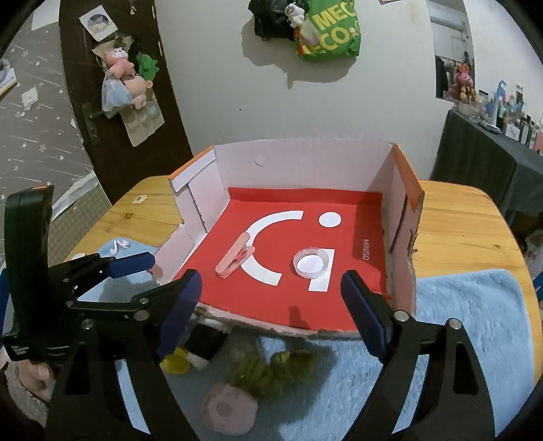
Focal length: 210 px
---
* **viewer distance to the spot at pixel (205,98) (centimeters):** 126.5
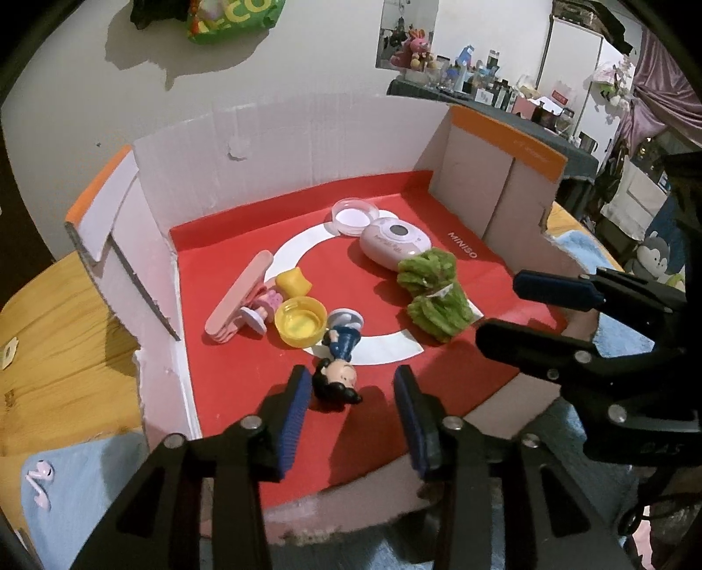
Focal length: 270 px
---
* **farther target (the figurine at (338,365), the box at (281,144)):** box
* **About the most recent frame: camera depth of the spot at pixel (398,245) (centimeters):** 18.1
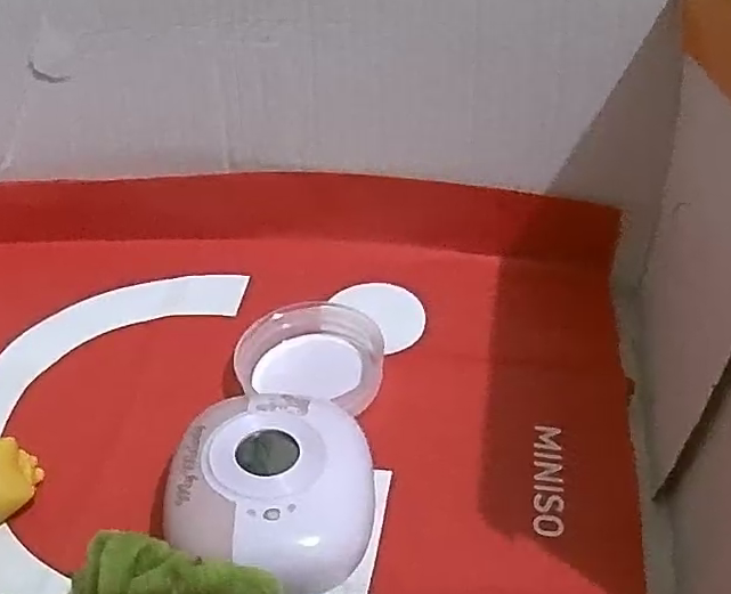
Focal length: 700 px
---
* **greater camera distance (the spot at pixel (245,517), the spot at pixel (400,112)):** spot at pixel (400,112)
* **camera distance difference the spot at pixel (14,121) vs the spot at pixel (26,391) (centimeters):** 3.4
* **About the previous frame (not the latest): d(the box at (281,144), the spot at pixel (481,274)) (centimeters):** 18.9
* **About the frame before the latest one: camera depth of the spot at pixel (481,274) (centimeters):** 19.9
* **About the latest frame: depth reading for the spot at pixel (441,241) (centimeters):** 23.6
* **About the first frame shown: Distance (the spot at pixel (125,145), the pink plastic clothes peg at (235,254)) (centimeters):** 123.3
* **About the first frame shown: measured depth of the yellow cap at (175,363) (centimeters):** 14.8
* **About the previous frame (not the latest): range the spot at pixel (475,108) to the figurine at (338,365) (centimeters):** 100.2
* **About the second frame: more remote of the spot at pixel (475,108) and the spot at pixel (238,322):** spot at pixel (475,108)
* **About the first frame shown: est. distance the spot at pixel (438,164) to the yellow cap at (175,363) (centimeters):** 151.2
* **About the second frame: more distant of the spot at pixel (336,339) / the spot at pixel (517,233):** spot at pixel (517,233)
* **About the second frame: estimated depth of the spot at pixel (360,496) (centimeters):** 9.3
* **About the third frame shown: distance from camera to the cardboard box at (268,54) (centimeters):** 20.9
